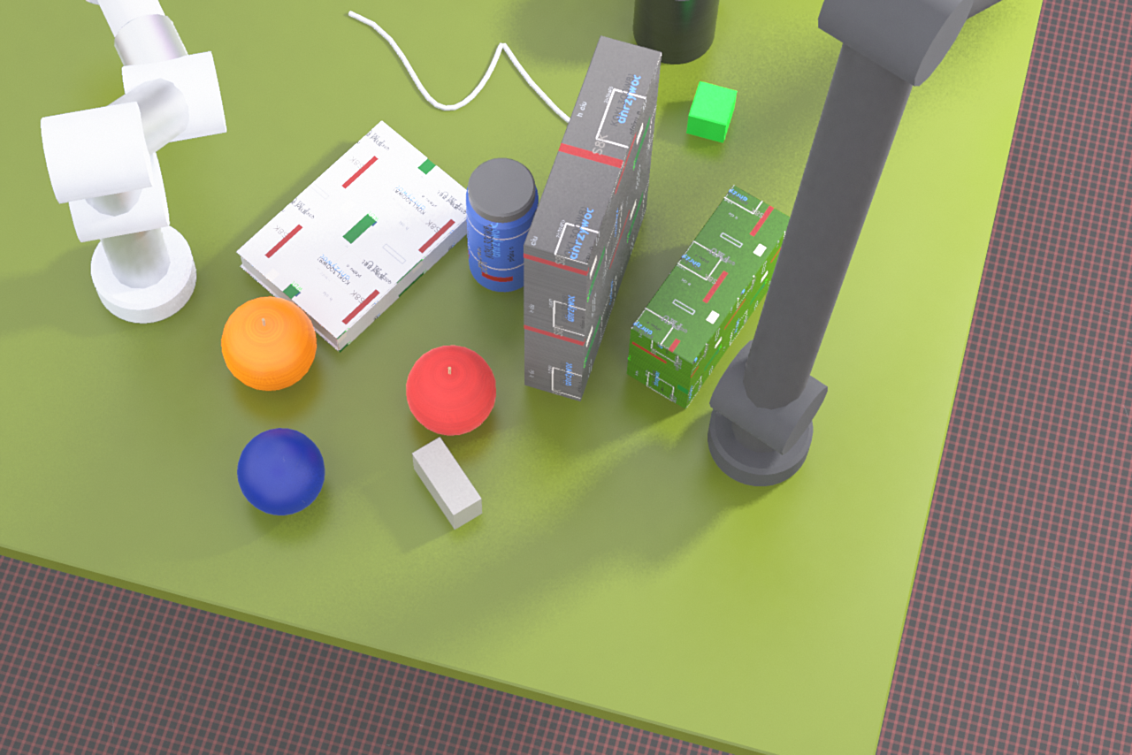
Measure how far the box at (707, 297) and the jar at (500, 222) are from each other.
0.19 m
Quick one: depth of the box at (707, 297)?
1.90 m
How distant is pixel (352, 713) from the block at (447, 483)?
0.77 m
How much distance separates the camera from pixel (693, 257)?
1.92 m
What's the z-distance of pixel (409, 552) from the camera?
1.90 m
